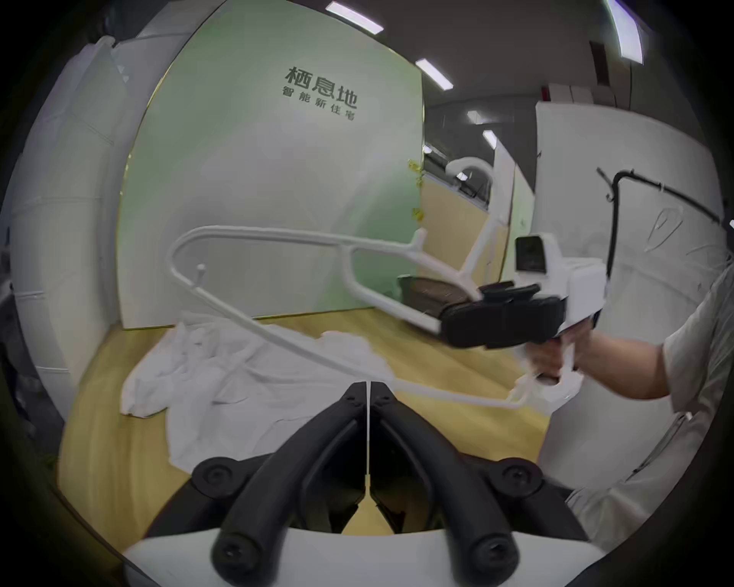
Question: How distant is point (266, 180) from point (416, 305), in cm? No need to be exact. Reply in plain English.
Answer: The estimated distance from point (266, 180) to point (416, 305) is 60 centimeters.

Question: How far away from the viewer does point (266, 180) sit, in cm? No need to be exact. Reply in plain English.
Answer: The depth of point (266, 180) is 54 centimeters.

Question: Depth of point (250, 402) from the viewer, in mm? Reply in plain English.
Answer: In camera coordinates, point (250, 402) has a depth of 274 millimeters.

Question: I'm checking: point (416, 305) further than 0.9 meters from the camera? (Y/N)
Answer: N

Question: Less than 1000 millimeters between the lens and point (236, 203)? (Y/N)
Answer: Y

